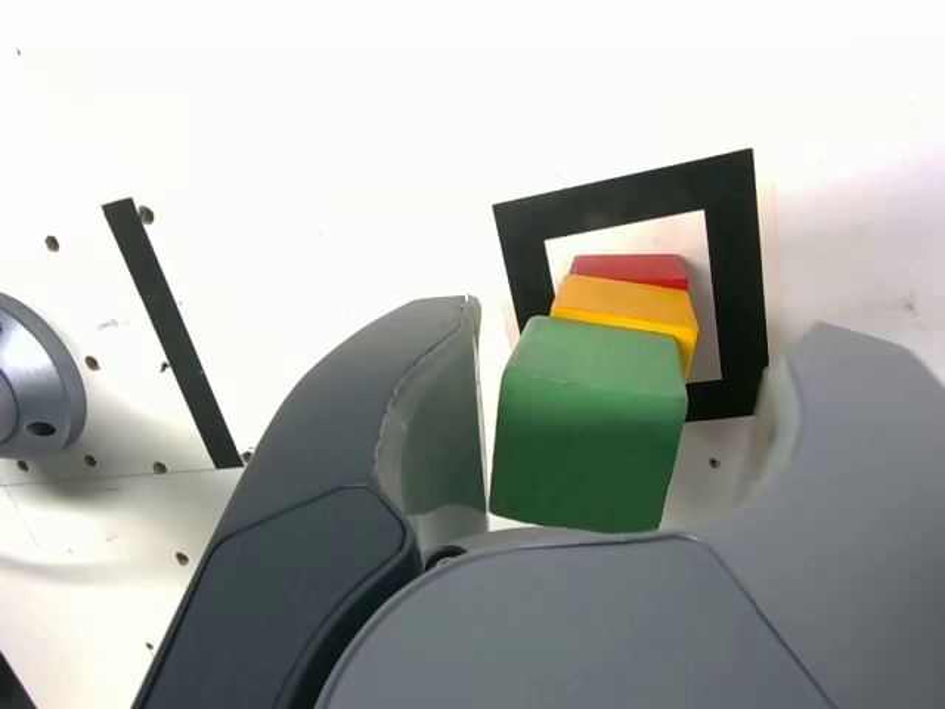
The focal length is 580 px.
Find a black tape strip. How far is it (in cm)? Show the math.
Pixel: (123, 217)
Edge pixels: (117, 203), (228, 467)
Span in pixels = √((228 − 117)² + (467 − 203)²) = 286 px
Physical span ≈ 14.8 cm
Depth = focal length × physical span / span in pixels = 580 × 14.8 / 286 = 30.0 cm
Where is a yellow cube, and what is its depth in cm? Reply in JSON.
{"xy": [617, 303], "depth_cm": 17.1}
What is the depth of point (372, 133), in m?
0.236
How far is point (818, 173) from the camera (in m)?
0.203
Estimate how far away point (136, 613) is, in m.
0.394
